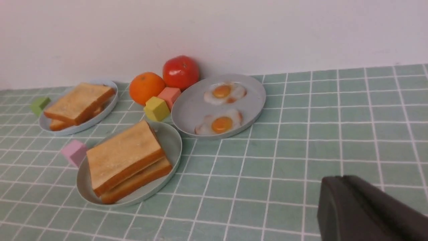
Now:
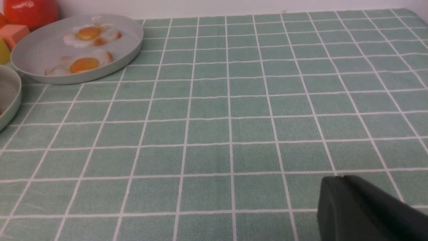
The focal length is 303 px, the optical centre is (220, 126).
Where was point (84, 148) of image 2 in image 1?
[228, 198]
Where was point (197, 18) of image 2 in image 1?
[310, 72]
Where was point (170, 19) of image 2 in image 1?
[285, 74]
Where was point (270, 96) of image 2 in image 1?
[380, 162]
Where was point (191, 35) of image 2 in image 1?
[305, 91]
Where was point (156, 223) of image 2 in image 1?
out of view
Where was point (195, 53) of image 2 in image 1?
[309, 111]
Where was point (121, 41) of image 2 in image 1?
[247, 98]
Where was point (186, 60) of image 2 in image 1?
[301, 118]
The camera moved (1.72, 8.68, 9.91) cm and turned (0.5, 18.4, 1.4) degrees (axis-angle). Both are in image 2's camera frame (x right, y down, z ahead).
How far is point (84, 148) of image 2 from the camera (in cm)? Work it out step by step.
In image 1: (228, 198)
Lens distortion: small
With the camera's turn undone = (228, 198) rotated by (-0.5, -18.4, -1.4) degrees = (130, 205)
Shift in y = 205 − 148 = 57 px
Pixels from centre = 205 − 126 = 79 px
Depth = (focal length × move down − pixels from centre × move ahead) ÷ shift = (303 × 8.68 − 79 × 9.91) ÷ 57 = (2630.04 − 782.89) ÷ 57 = 1847.15 ÷ 57 = 32.4 cm
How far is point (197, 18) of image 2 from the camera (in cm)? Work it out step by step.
In image 1: (310, 72)
Lens distortion: small
With the camera's turn undone = (310, 72) rotated by (-0.5, -18.4, -1.4) degrees = (209, 76)
Shift in y = 76 − 18 = 58 px
Pixels from centre = 76 − 126 = -50 px
Depth = (focal length × move down − pixels from centre × move ahead) ÷ shift = (303 × 8.68 − (-50) × 9.91) ÷ 58 = (2630.04 − (-495.5)) ÷ 58 = 3125.54 ÷ 58 = 53.9 cm
